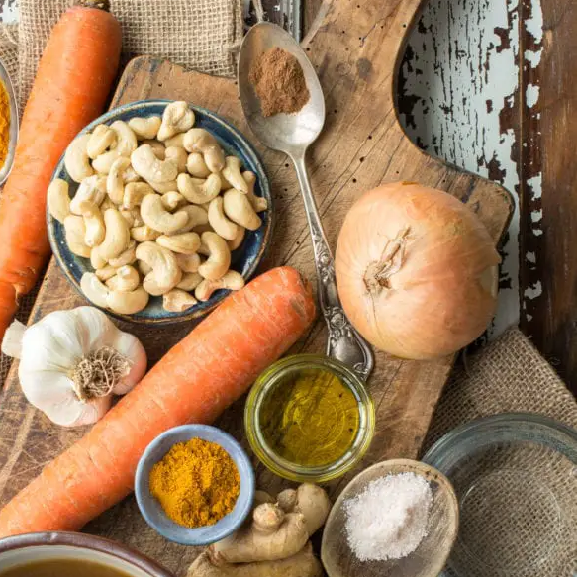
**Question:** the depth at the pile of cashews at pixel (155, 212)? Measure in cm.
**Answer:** 58.6 centimetres

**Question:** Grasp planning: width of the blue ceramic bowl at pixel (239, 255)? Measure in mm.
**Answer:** 100 millimetres

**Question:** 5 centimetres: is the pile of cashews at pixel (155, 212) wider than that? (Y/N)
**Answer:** Y

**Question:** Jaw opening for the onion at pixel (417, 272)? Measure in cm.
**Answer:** 7.5 centimetres

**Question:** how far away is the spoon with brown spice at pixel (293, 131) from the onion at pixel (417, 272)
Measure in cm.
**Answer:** 9.5 centimetres

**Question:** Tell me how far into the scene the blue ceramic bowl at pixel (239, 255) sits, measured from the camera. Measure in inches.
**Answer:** 23.9 inches

